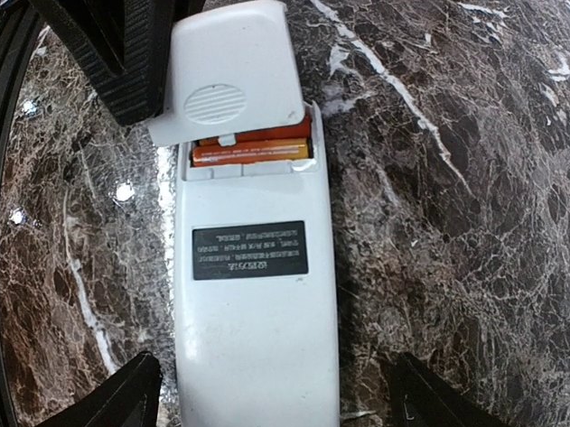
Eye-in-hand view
Give the pixel coordinates of the cover plate.
(234, 75)

hey which is further back, the spot at (127, 54) or the spot at (434, 116)
Tell me briefly.
the spot at (434, 116)

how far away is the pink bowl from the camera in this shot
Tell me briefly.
There isn't a pink bowl in this view.

